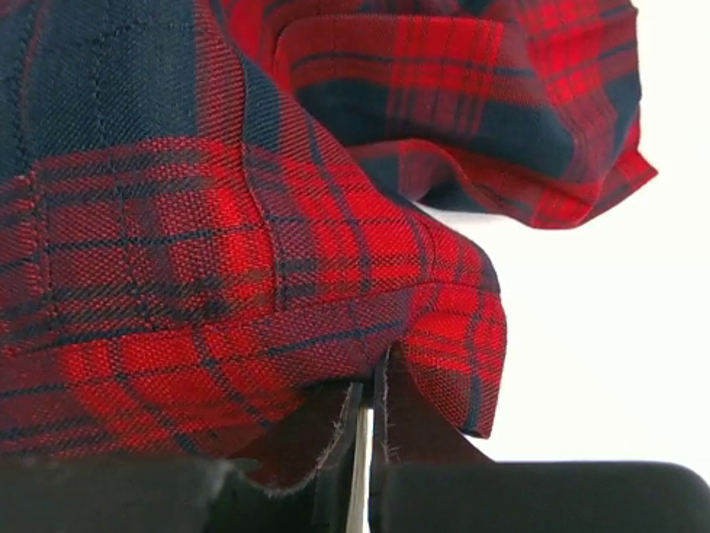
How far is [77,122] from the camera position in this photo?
0.107 m

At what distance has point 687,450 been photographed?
37.6cm

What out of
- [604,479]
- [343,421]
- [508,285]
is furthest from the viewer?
[508,285]

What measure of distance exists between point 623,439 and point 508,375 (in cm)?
9.9

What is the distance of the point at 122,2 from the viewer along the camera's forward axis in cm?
11.4

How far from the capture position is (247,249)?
0.106m

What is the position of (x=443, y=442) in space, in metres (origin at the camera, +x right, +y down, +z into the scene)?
(0.013, 0.025, 0.081)

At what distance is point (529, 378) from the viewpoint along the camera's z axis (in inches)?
13.54

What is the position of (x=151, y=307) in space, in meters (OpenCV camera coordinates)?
(-0.036, 0.007, 0.104)

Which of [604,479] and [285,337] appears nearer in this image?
[604,479]

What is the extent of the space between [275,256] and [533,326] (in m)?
0.272

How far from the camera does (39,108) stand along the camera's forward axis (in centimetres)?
10.9

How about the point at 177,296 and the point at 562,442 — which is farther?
the point at 562,442

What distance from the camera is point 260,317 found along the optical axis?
10.8cm

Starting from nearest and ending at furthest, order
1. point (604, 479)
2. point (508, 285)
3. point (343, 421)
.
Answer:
point (604, 479) < point (343, 421) < point (508, 285)

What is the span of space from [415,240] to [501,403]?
235 mm

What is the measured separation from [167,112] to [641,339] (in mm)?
354

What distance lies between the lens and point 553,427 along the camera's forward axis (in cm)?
34.7

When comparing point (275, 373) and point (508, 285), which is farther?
point (508, 285)

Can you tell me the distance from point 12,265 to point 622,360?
1.169ft

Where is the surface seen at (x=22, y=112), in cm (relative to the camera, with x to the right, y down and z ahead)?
(-6.1, -2.8, 10.9)

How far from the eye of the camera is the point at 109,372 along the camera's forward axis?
105 millimetres

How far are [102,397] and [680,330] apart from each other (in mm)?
386
